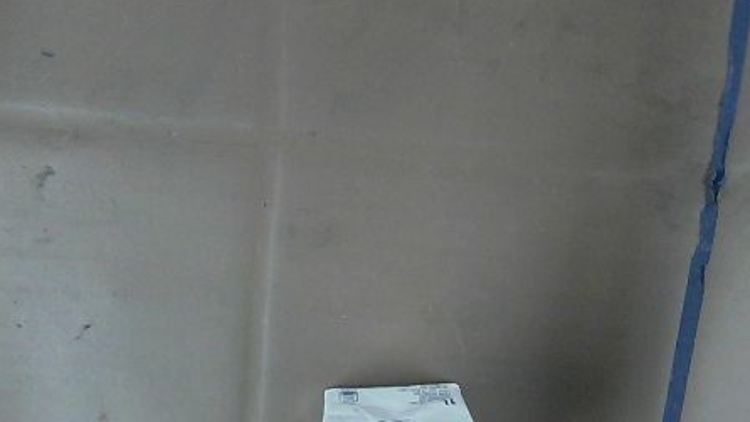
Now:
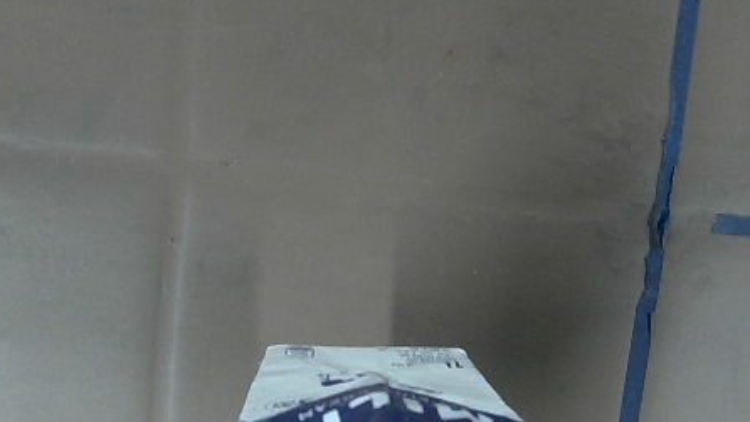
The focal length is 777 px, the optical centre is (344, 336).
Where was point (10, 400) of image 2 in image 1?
[123, 352]
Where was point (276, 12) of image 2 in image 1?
out of view
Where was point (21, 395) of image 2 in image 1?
[132, 347]
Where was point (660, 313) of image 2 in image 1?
[713, 265]
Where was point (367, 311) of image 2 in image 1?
[442, 268]
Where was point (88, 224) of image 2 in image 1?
[189, 192]
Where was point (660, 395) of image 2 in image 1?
[711, 341]
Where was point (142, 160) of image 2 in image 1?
[236, 132]
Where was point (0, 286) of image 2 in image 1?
[112, 250]
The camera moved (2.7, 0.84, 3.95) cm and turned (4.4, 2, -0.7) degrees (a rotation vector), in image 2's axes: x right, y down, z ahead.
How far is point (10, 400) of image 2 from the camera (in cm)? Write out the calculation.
Match in image 1: (123, 352)
Lens distortion: small
Without the rotation = (123, 352) rotated by (-4.4, -2, 0.7) degrees = (92, 409)
Parallax in x = 92 - 10 = 82 px
Pixels from centre = 92 - 344 = -252 px
Depth = (focal length * move right - pixels from centre * move ahead) / parallax = (777 * 2.7 - (-252) * 3.95) / 82 = (2097.9 - (-995.4)) / 82 = 3093.3 / 82 = 37.7 cm
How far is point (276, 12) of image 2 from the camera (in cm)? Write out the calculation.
Match in image 1: out of view, so can't triangulate
Depth by eye: about 36.4 cm
